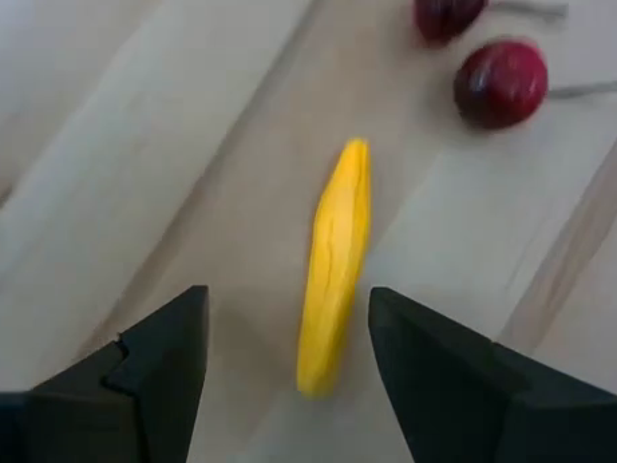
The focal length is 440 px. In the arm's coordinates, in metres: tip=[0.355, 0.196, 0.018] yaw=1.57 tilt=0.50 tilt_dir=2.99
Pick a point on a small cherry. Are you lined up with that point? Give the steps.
Small cherry: at (502, 91)
Going straight down, the gripper lands at: (286, 304)
Offset right in the picture ≈ 0.054 m
Offset up in the picture ≈ 0.053 m
Picture right, in the arm's axes = (cos(yaw), sin(yaw)) = (cos(1.57), sin(1.57)) = (0.001, 1.000)
Picture up, in the arm's axes = (-sin(yaw), cos(yaw)) = (-1.000, 0.001)
Move = offset right × picture right + offset up × picture up = 0.054 × (0.001, 1.000) + 0.053 × (-1.000, 0.001) = (-0.053, 0.054) m
New position = tip + move = (0.355, 0.196) + (-0.053, 0.054) = (0.302, 0.250) m
Distance to move = √((-0.053)² + 0.054²) = 0.076 m
Lined up (within 0.02 m)? 0.076 ≥ 0.02, so no
